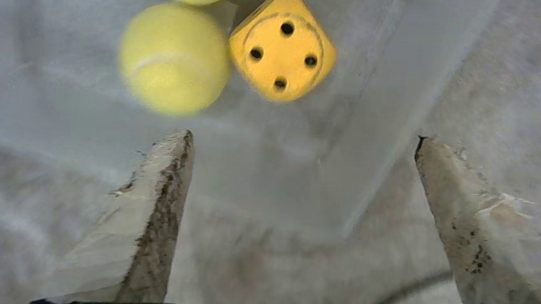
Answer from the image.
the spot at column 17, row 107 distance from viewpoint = 10.9 in.
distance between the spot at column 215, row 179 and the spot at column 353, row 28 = 6.7 in.
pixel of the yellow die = column 282, row 46
